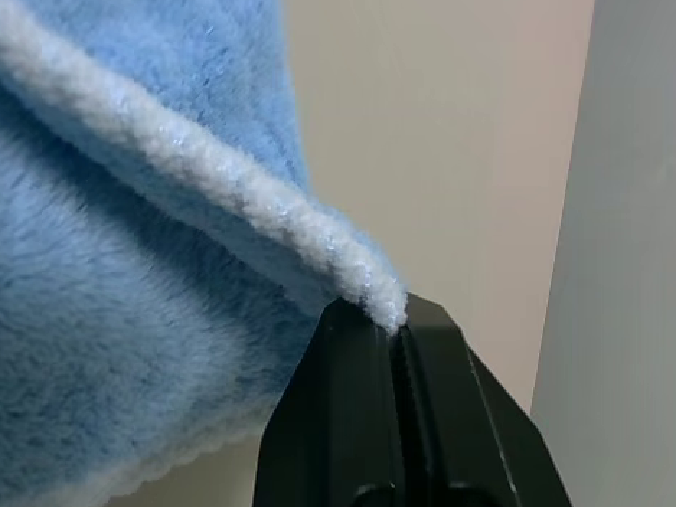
Question: I need to know if the towel at pixel 75,265 is closer than 13 cm to the camera.
(A) No (B) Yes
Answer: B

Question: Distance of pixel 91,474 from the lens?
(A) 7.8 cm (B) 11.5 cm
Answer: A

Question: the depth at pixel 85,28?
(A) 6.8 cm (B) 13.9 cm
Answer: A

Question: Let me check the distance from pixel 258,189 to the towel at pixel 75,265.
(A) 2.4 cm (B) 1.4 cm (C) 0.9 cm (D) 0.5 cm
Answer: A

Question: How far from the camera would you say pixel 268,41 is?
(A) 8.9 cm (B) 4.5 cm
Answer: A

Question: Work out how far pixel 258,189 is from the camera's viewpoint.
(A) 7.3 cm (B) 14.9 cm (C) 3.6 cm
Answer: A

